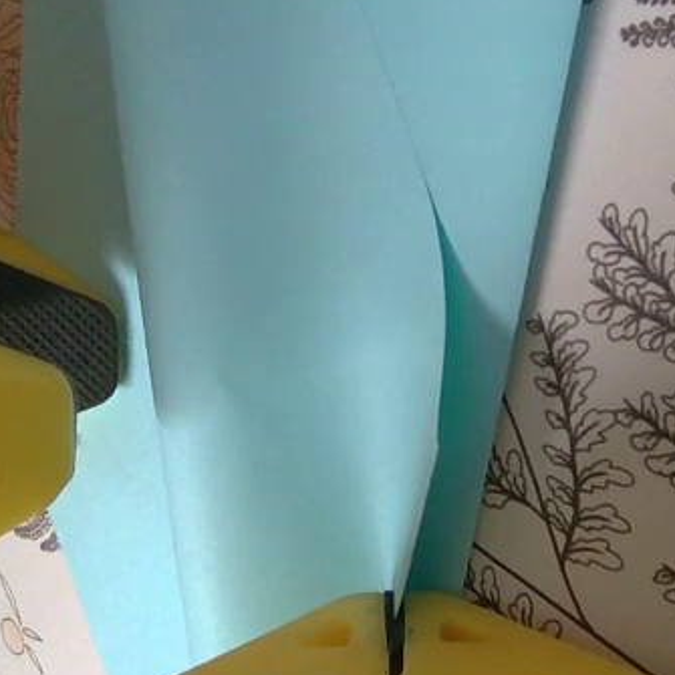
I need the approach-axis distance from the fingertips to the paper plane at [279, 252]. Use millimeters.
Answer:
21 millimetres
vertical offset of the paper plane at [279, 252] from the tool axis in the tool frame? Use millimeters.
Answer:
40 millimetres up
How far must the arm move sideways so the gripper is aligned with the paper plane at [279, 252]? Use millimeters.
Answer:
14 millimetres left
